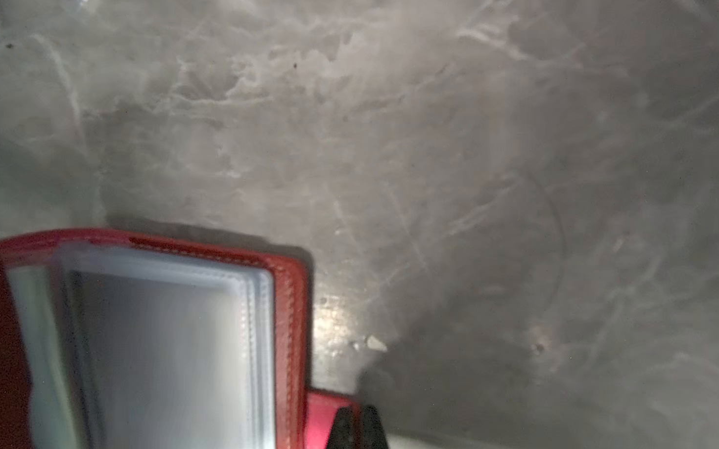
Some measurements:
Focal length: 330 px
How far off is point column 271, row 30 from whoever took this picture?
(A) 34.6 centimetres
(B) 8.2 centimetres
(C) 4.0 centimetres
(D) 16.8 centimetres
=> (B)
If I'm looking through this camera, how far away is point column 365, row 247?
(A) 14.1 centimetres
(B) 8.8 centimetres
=> (B)
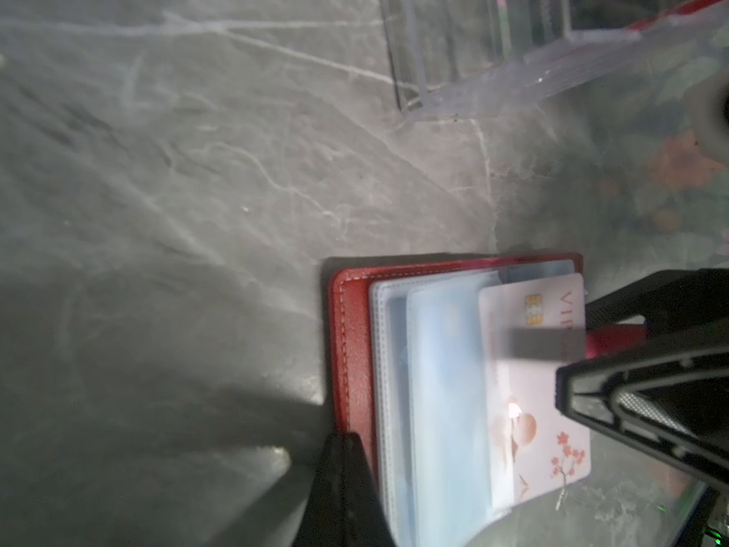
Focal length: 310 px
How far off is point column 635, row 245 from whoever took this picture?
(A) 15.4 centimetres
(B) 24.3 centimetres
(C) 9.7 centimetres
(D) 38.4 centimetres
=> (B)
If I'm looking through this camera, how far away is point column 522, row 466?
(A) 13.0 centimetres
(B) 6.4 centimetres
=> (A)
